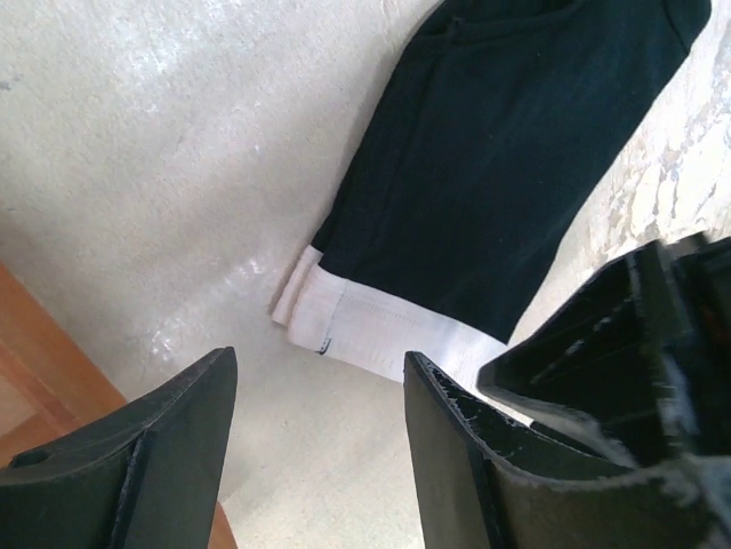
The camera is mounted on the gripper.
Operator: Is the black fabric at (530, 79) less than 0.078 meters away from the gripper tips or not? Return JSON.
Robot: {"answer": false}
